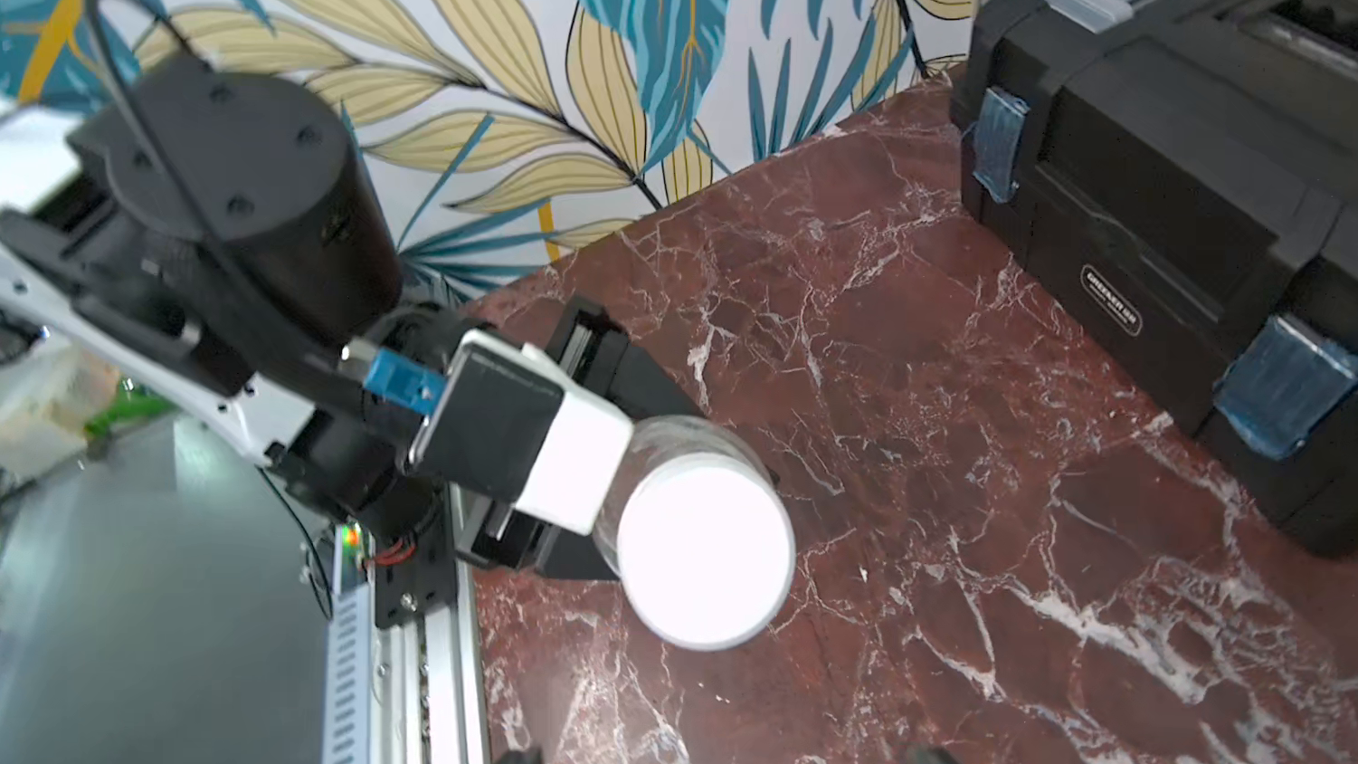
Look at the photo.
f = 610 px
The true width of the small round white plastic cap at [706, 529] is 3.7 cm.
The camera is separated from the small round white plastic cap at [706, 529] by 12.8 cm.
